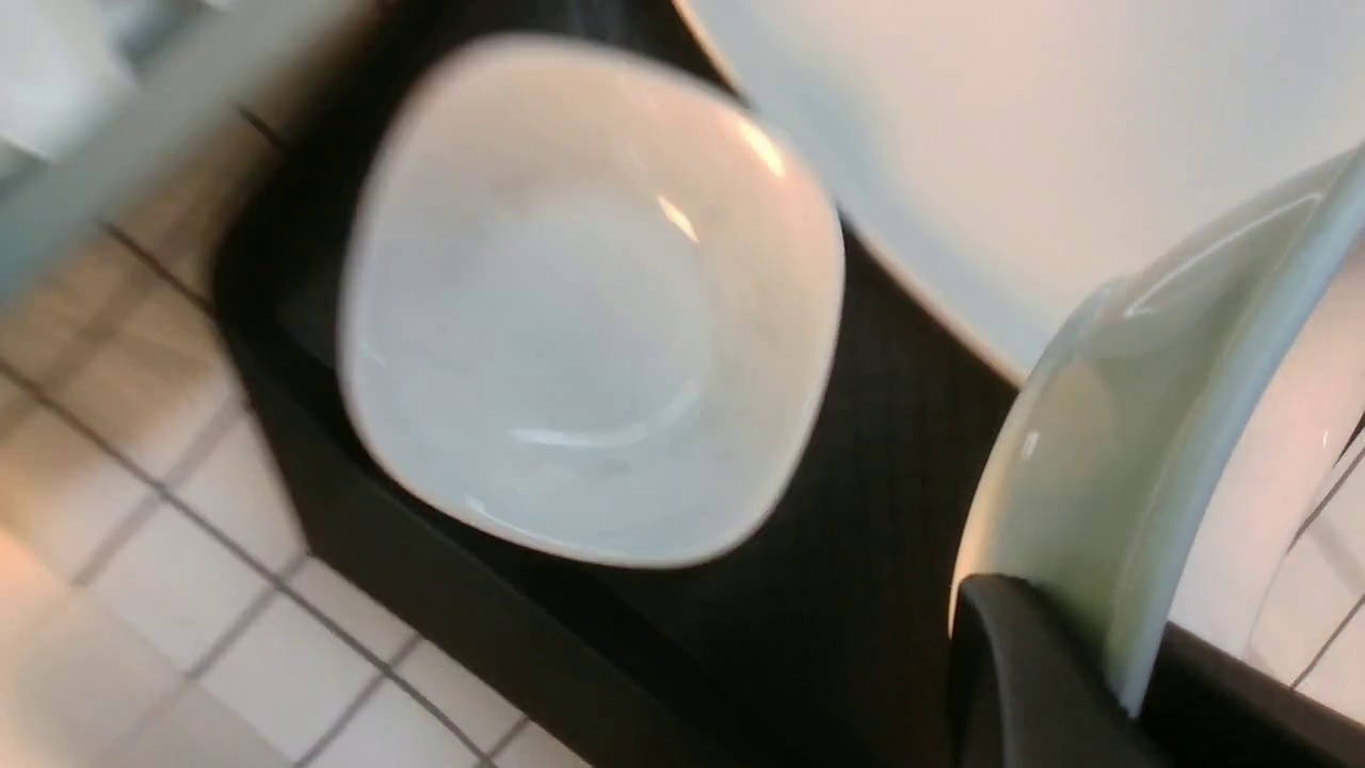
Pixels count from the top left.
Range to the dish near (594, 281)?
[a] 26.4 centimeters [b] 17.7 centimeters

a

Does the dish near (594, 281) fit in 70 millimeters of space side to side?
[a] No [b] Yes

a

